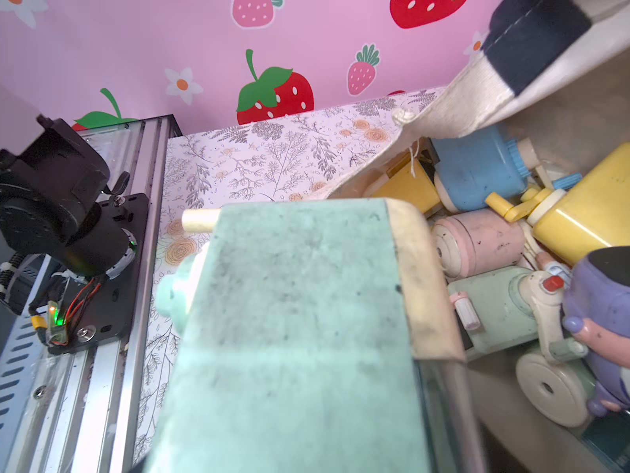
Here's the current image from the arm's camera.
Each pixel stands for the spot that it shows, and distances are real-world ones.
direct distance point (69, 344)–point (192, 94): 430 mm
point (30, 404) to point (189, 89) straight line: 478 mm
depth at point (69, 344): 269 mm
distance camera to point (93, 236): 280 mm
